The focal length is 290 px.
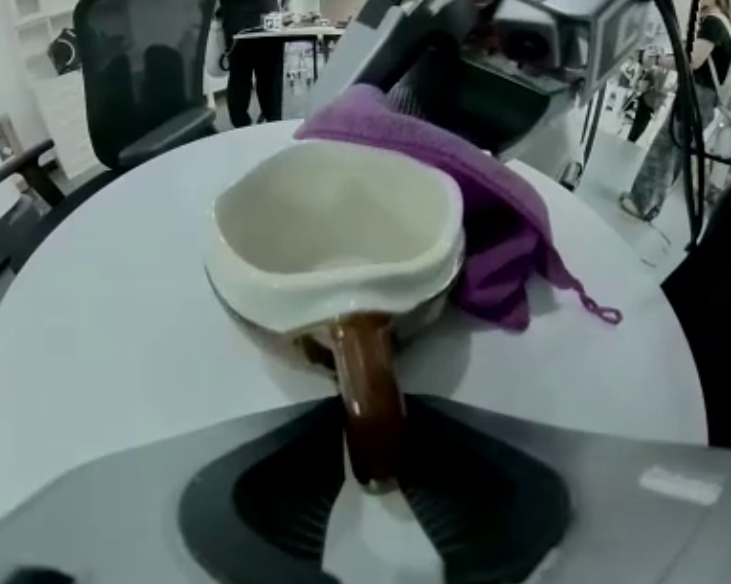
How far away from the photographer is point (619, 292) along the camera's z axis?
0.545 ft

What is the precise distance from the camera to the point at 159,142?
14.41 inches

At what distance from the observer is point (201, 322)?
0.489 ft

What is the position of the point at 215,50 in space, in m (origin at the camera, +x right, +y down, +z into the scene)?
(-0.995, -1.557, 1.387)

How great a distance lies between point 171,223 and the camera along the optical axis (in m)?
0.20

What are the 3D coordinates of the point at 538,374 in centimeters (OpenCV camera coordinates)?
(8.7, 4.3, 13.3)

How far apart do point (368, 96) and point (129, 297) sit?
0.596 ft

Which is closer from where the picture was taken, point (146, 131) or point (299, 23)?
point (146, 131)

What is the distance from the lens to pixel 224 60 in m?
1.42

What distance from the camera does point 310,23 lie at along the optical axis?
1229mm

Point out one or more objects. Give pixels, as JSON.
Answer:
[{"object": "mug", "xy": [335, 244]}, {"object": "cloth", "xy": [485, 205]}]

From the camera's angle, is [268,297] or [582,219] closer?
[268,297]

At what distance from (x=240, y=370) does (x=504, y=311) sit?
141 mm

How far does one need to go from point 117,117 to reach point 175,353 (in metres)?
0.94

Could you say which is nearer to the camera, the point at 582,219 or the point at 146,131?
the point at 582,219

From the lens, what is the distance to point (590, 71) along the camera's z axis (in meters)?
0.09

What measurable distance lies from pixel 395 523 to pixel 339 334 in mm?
74

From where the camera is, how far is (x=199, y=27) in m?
0.49
